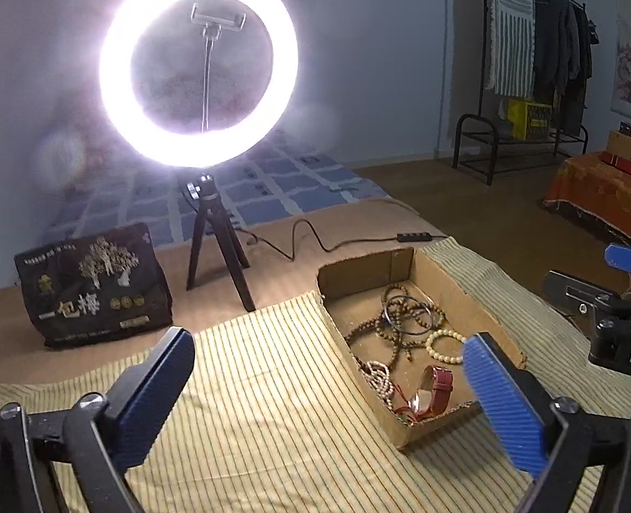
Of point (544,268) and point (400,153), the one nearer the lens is point (544,268).
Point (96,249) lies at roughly 38.5 cm from the camera.
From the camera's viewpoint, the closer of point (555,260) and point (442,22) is point (555,260).
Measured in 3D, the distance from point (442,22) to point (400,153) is 94.6 cm.
